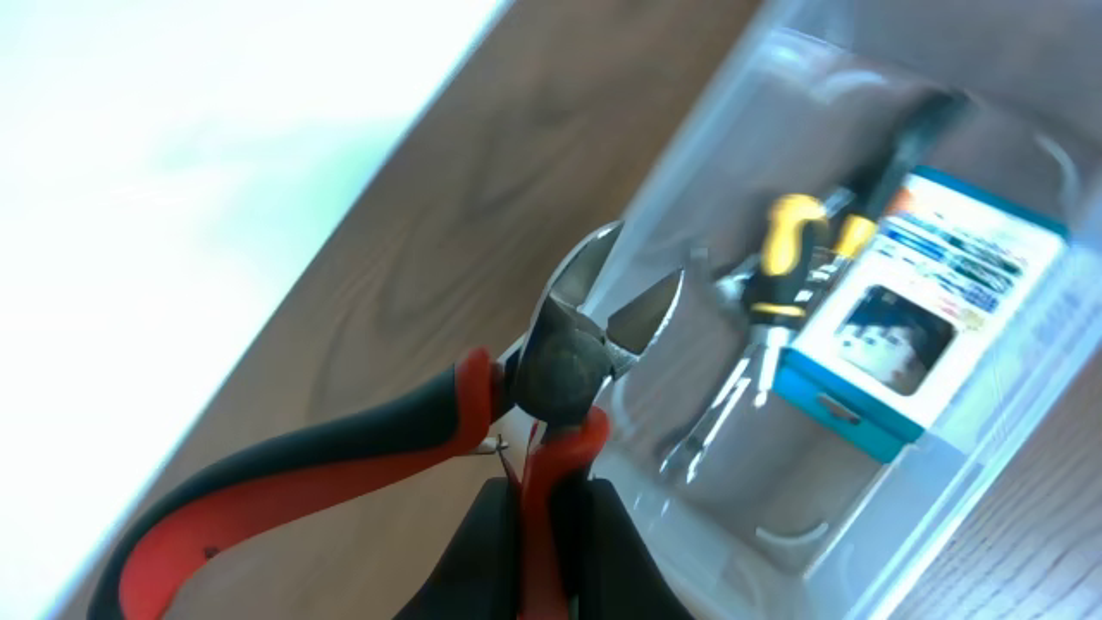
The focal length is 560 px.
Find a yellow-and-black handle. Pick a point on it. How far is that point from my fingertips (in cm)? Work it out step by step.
Where the fingertips would meet: pixel (549, 509), depth ≈ 9.5 cm
Yellow-and-black handle: pixel (798, 233), depth ≈ 30.5 cm
Forward = object depth − fingertip depth = 30.5 − 9.5 = 21.0 cm
Right of the fingertips ≈ 13.4 cm
Down from the fingertips ≈ -7.6 cm
Total distance = √(forward² + right² + down²) = √(21.0² + 13.4² + (-7.6)²) = 26.0 cm
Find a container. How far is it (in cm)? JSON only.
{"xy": [810, 527], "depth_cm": 31.3}
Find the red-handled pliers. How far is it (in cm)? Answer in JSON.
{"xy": [331, 462], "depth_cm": 8.1}
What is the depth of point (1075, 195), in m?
0.296
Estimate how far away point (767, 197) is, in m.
0.354
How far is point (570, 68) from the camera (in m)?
0.427
